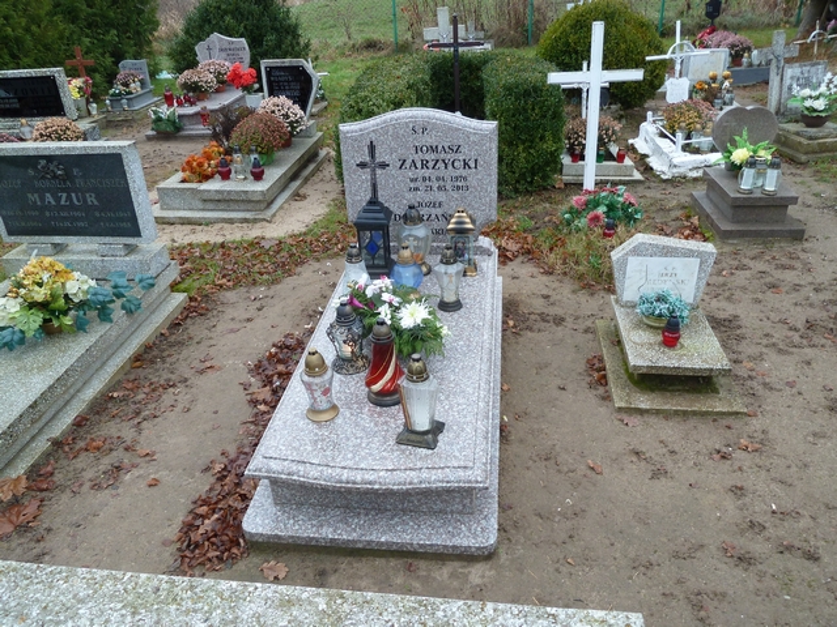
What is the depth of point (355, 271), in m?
3.062
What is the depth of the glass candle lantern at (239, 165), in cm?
508.8
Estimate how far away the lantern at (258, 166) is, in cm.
513.7
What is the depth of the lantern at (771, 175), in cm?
400.9
